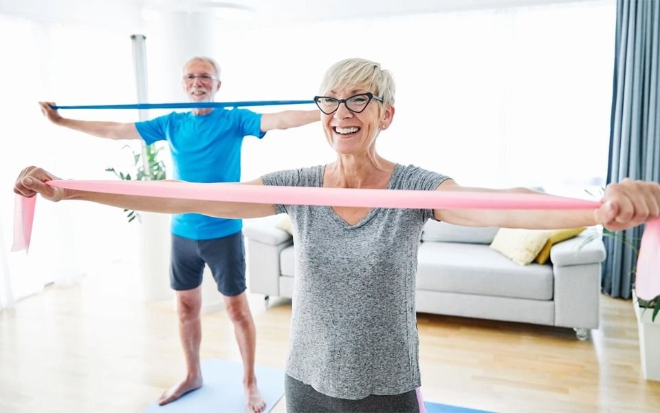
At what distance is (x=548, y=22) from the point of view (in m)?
4.34

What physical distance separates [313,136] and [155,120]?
272cm

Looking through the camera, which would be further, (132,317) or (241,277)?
(132,317)

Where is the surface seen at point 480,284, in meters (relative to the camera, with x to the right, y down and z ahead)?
(1.02, 0.53, 3.60)

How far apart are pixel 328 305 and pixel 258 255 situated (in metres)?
3.03

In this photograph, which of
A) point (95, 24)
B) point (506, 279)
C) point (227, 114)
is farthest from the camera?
point (95, 24)

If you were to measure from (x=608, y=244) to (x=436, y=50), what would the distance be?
7.12 feet

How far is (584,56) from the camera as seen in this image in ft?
14.1

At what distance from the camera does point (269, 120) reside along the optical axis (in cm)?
252

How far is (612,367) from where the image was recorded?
3.09 metres

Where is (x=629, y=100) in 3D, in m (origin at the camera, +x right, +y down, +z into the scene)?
(2.29, -0.81, 4.08)

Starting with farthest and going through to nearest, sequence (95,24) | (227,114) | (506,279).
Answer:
(95,24) > (506,279) > (227,114)

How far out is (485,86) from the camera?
458cm

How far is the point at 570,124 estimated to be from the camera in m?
4.42

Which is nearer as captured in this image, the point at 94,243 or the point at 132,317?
the point at 132,317

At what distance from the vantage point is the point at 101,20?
4.20 metres

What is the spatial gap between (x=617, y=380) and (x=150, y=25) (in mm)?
4021

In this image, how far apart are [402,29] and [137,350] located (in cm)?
342

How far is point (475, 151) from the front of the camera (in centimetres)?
471

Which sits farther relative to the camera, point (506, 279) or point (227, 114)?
point (506, 279)

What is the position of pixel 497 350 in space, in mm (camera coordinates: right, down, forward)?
(1056, 904, 3357)

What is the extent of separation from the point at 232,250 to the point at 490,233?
2.33 metres

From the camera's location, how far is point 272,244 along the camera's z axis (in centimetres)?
413
